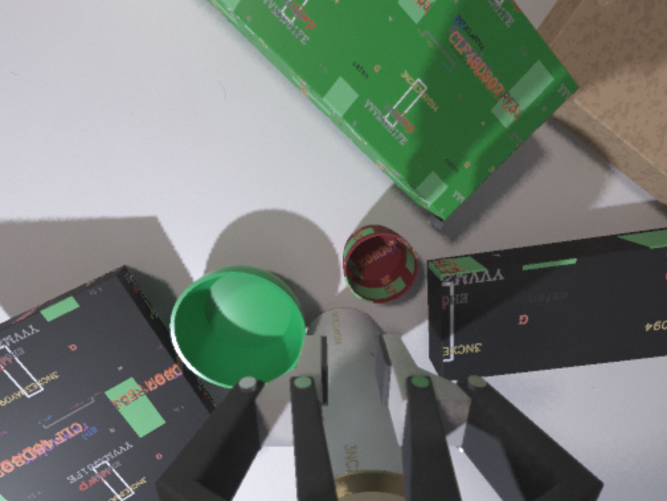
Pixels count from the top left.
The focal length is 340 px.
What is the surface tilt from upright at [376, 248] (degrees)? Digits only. 90
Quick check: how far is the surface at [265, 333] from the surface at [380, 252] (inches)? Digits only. 3.8
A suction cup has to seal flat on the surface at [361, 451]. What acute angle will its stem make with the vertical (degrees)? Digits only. 90
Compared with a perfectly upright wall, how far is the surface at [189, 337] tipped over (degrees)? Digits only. 13
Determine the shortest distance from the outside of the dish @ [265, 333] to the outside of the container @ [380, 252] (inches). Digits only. 1.2
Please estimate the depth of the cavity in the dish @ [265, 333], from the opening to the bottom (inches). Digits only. 1.2
